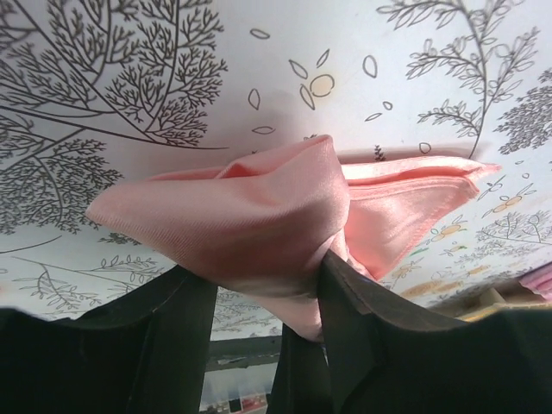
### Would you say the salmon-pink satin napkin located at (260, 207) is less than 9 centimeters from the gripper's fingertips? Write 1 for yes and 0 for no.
1

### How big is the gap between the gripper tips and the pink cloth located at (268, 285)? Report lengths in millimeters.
Around 25 millimeters to the pink cloth located at (268, 285).

